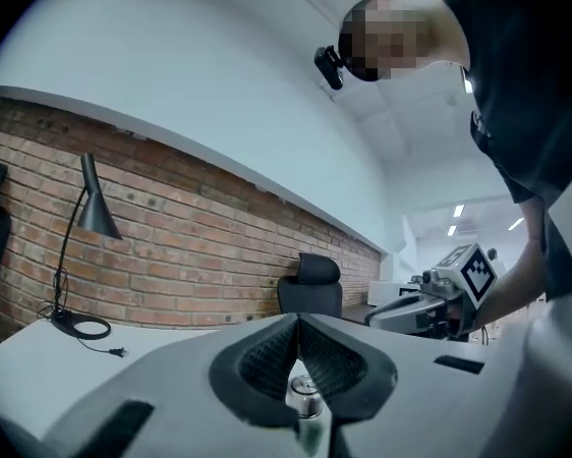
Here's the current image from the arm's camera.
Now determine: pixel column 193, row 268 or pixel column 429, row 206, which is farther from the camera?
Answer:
Pixel column 429, row 206
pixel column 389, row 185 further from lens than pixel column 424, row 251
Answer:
No
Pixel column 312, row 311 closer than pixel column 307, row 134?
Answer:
Yes
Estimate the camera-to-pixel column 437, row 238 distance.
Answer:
12.2 ft
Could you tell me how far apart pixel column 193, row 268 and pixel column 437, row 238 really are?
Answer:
20.3 ft
